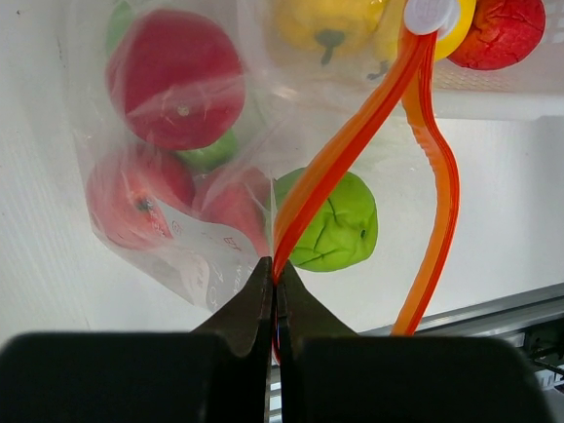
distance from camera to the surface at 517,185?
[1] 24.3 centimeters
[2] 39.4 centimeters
[2] 39.4 centimeters

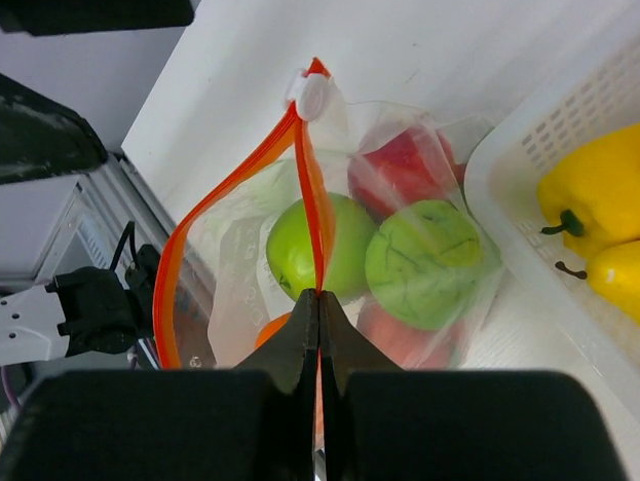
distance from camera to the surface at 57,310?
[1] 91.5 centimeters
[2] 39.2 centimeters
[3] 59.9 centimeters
[2] 39.2 centimeters

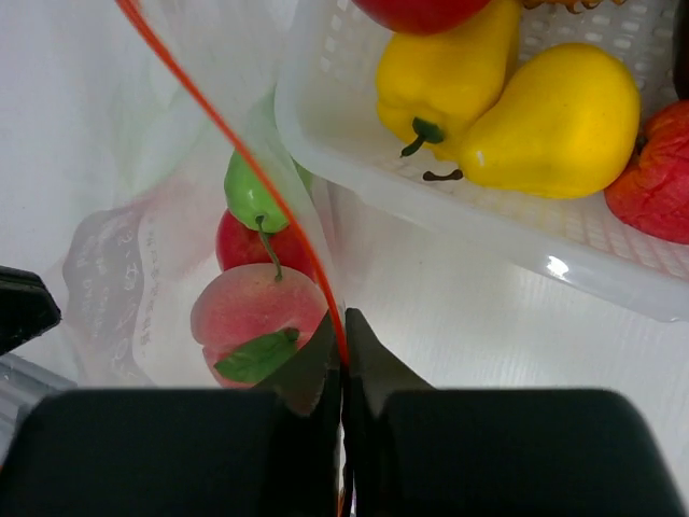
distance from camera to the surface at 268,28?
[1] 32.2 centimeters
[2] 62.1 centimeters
[1] 32.2 centimeters

